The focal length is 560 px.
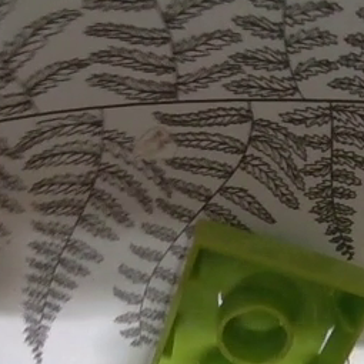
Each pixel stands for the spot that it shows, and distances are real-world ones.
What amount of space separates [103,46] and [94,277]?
44mm

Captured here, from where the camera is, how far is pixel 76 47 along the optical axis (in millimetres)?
94

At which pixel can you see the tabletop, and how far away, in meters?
(134, 61), 0.094 meters

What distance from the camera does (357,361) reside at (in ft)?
0.361

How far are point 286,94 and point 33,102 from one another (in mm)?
43

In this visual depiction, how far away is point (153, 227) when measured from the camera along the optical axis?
0.340ft

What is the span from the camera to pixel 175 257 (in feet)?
0.345

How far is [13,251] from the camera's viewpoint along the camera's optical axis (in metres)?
0.107

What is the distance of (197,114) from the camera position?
0.315 feet

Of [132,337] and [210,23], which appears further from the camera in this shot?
[132,337]

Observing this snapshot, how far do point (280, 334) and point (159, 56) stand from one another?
0.052m

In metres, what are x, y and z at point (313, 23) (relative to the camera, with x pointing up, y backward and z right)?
(0.025, -0.090, 0.020)

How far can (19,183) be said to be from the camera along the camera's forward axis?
4.03 inches

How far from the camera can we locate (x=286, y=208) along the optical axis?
10.0cm

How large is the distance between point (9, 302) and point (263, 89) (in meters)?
0.065

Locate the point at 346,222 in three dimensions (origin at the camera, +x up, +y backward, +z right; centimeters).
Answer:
(-0.7, -10.0, 2.9)
